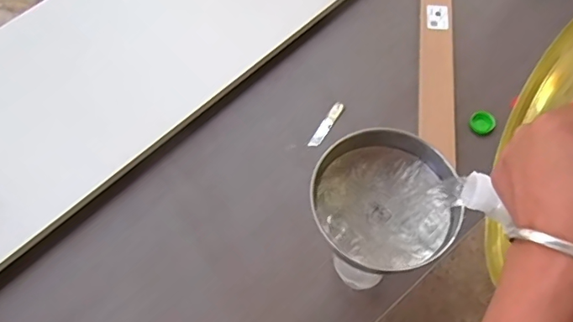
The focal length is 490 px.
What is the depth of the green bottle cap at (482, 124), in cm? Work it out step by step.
Endpoints: (468, 123), (496, 123)
Actual span ≈ 4.9 cm
Apparent span = 496 − 468 = 28 px
Depth = focal length × actual span ÷ apparent span = 490 × 4.9 ÷ 28 = 85.8 cm
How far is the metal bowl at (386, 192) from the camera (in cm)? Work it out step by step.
Endpoints: (311, 207), (464, 208)
Actual span ≈ 16.8 cm
Apparent span = √((464 − 311)² + (208 − 207)²) = 153 px
Depth = focal length × actual span ÷ apparent span = 490 × 16.8 ÷ 153 = 53.8 cm
